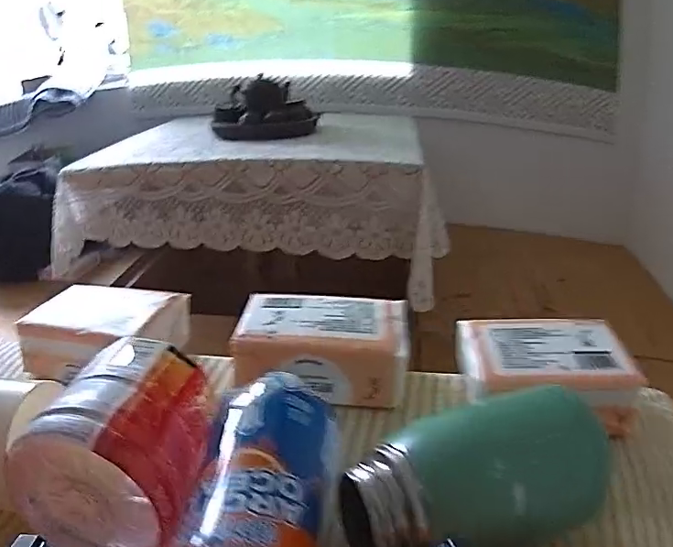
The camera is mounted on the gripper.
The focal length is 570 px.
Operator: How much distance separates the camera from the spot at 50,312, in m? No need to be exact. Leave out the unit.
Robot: 0.39
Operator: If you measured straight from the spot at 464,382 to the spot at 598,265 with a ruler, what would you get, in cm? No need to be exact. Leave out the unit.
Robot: 134
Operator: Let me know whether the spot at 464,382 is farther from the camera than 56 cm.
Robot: No.
